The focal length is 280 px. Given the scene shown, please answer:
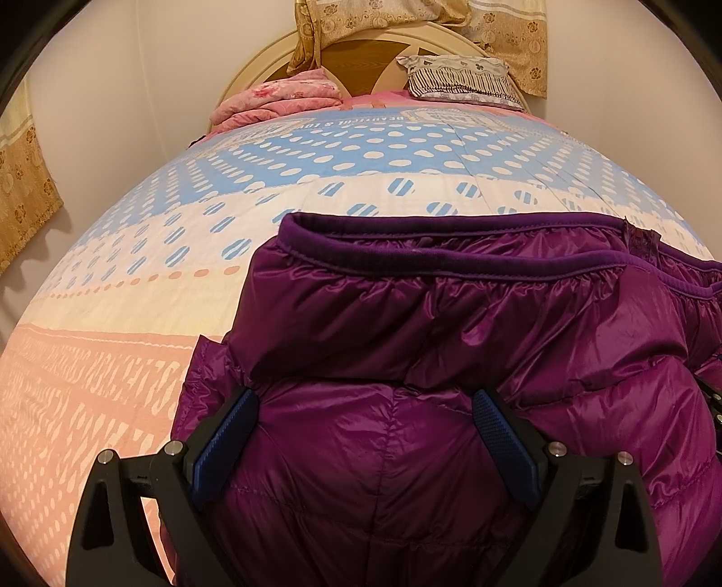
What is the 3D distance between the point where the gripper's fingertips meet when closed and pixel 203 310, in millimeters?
131

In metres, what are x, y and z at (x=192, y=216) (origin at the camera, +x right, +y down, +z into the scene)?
(-0.220, -0.121, 0.293)

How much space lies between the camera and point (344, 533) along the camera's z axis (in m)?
0.070

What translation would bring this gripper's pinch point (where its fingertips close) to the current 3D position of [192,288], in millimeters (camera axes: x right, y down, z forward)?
(-141, -53, 67)

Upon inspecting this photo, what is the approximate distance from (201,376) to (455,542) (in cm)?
13.0

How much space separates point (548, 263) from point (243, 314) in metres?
0.128

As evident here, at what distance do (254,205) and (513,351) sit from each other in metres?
0.289

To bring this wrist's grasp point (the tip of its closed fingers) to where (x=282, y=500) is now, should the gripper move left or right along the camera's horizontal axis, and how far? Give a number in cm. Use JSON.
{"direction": "left", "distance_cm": 2.7}

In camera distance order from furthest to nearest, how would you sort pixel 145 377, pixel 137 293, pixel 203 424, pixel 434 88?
pixel 434 88, pixel 137 293, pixel 145 377, pixel 203 424

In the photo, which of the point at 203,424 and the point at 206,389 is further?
the point at 206,389

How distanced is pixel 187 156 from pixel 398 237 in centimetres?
95.9

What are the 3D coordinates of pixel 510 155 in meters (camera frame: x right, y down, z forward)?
(0.248, -0.262, 0.369)

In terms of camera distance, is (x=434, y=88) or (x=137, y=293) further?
(x=434, y=88)

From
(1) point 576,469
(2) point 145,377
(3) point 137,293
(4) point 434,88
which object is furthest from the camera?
(4) point 434,88

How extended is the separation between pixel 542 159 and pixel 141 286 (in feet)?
2.015

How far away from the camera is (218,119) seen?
88.7 centimetres

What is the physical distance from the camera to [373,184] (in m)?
0.285

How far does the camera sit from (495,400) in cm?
8.9

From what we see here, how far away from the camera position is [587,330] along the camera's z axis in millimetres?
92

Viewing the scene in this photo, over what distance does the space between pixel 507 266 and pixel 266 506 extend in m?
0.123

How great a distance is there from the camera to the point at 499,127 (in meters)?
0.547

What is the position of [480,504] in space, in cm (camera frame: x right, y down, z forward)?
(3.9, 6.4, 7.0)

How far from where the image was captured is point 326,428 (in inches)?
3.73

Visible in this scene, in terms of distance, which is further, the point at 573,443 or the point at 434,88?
the point at 434,88

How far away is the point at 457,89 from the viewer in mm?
914

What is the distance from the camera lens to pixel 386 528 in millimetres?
71

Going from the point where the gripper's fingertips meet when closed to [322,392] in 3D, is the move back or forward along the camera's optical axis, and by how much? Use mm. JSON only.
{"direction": "back", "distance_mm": 27}
